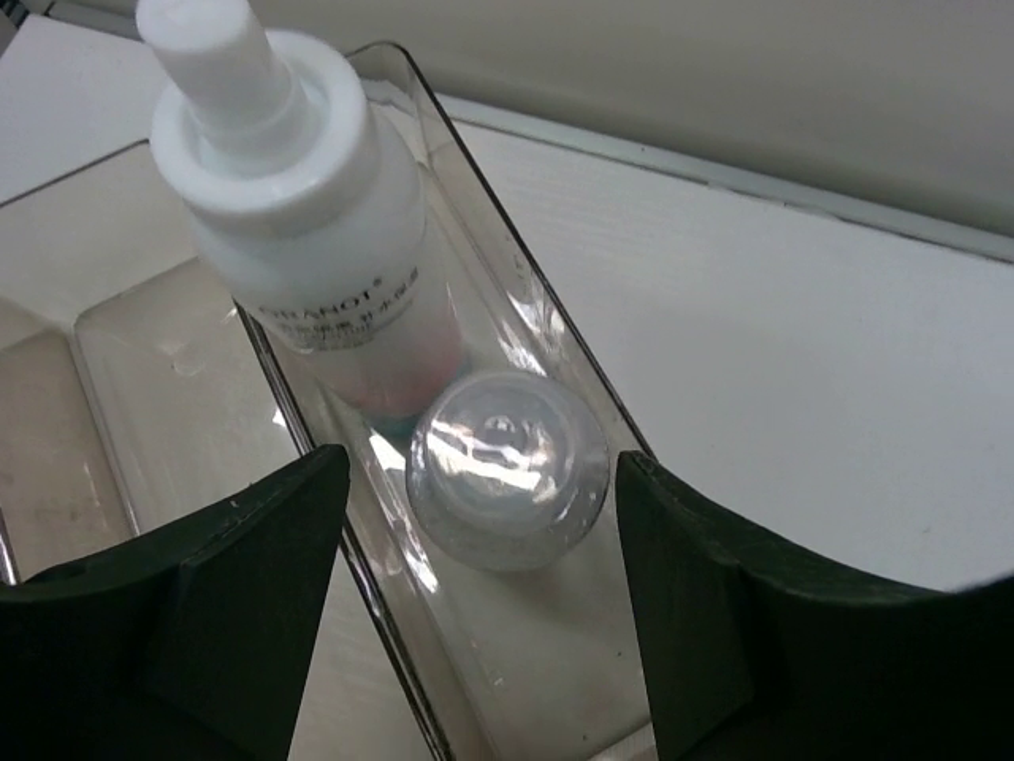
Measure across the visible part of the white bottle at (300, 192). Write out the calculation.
Physical size ≈ 3.9 cm
Edge pixels: (205, 259), (392, 129)
Size in pixels = √((392 - 205)² + (259 - 129)²) = 228 px
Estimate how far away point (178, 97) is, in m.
0.09
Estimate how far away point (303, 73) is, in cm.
9.1
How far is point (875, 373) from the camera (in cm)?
21.9
